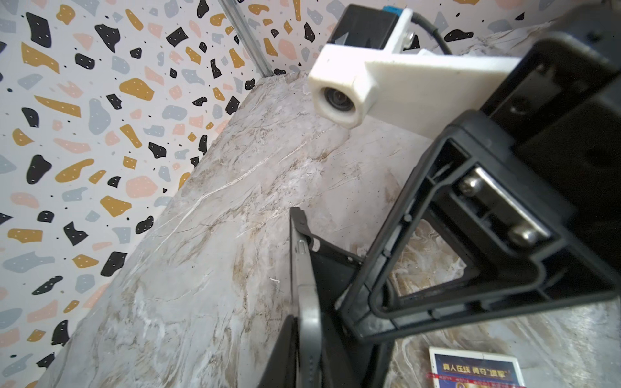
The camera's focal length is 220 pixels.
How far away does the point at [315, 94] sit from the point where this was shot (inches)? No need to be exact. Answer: Maybe 5 inches.
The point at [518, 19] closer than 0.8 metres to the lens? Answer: yep
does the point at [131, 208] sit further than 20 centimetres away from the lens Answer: yep
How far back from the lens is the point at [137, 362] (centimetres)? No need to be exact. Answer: Maybe 34 centimetres.
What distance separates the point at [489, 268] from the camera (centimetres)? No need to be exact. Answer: Roughly 9 centimetres.
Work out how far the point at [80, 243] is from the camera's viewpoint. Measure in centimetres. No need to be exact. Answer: That's 46 centimetres.
